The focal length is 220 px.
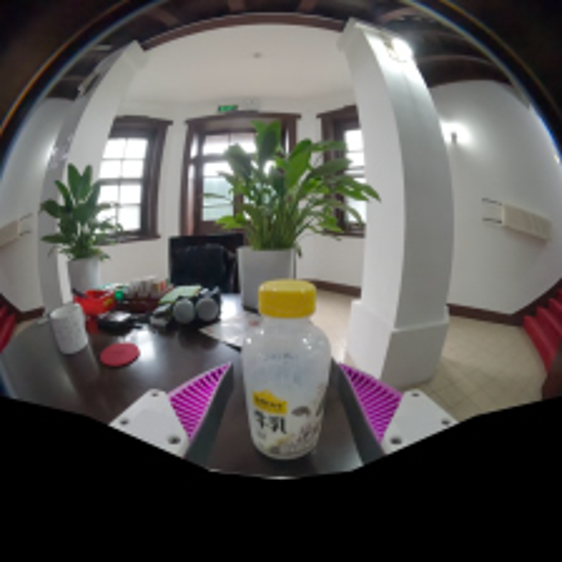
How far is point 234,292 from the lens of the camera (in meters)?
1.048

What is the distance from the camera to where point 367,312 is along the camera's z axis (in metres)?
1.282

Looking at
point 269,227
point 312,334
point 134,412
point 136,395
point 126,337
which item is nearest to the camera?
point 134,412

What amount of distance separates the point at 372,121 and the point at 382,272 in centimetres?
94.4

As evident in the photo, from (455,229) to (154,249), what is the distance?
440.7cm

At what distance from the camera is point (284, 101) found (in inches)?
109.68

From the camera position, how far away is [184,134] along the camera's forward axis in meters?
2.815

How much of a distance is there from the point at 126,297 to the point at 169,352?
0.345 m

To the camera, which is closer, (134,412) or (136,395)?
(134,412)

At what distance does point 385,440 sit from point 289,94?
13.217 feet

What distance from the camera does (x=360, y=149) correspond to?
282.3 cm

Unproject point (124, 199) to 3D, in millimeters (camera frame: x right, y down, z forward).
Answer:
(-2558, -1313, 2683)

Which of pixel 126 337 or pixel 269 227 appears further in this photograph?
pixel 269 227

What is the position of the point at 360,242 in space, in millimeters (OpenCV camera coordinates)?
(1107, -540, 2939)

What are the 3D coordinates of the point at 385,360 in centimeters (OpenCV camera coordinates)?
(56.6, 43.6, 105.1)

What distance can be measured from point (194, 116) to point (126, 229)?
2.238 metres

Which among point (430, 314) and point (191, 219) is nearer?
point (430, 314)

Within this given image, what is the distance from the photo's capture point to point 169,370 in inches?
11.51

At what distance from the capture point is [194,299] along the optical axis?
482 mm

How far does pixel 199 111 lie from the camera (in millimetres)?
2727

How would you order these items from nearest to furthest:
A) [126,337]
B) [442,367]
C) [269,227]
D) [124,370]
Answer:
[124,370] < [126,337] < [269,227] < [442,367]

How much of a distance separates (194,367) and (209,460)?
0.586 feet

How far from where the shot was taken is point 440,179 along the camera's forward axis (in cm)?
86.9
